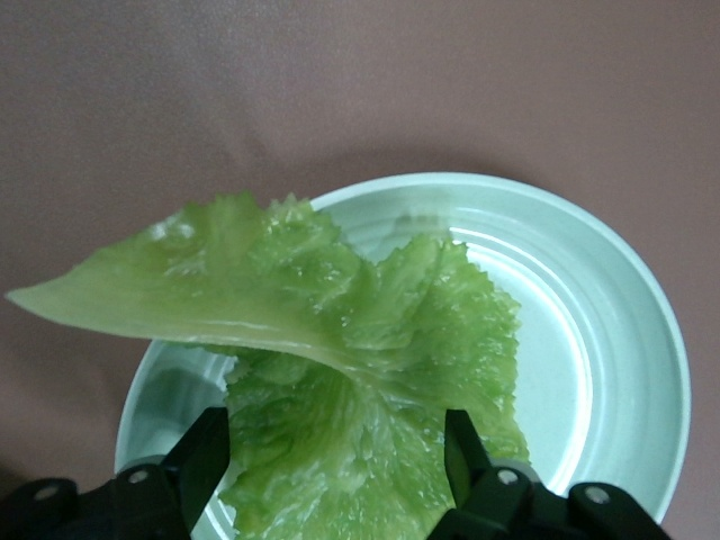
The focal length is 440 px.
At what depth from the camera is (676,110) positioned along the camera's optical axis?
16.5cm

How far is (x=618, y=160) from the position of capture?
16.5 cm

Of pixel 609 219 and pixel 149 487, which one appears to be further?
pixel 609 219

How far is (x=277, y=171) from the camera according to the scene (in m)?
0.145

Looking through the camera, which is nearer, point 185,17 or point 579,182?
point 185,17

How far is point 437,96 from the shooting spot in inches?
5.85

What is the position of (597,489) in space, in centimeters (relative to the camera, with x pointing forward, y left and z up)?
(10.0, -5.4, -5.0)

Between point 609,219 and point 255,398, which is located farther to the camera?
point 609,219

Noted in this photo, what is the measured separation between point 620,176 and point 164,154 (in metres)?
0.164

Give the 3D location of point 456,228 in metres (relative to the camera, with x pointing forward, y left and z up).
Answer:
(0.143, -0.030, 0.015)

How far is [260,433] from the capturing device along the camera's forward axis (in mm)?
144

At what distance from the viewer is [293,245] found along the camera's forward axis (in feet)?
0.379

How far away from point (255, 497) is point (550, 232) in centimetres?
12.8

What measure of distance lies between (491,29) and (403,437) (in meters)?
0.141

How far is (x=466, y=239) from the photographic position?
14.6 centimetres

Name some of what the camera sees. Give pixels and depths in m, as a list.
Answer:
- crinkled green lettuce [338,338]: 0.125 m
- pale mint green plate [608,338]: 0.160 m

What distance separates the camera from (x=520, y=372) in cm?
16.6

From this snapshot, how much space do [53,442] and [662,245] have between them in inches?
9.48
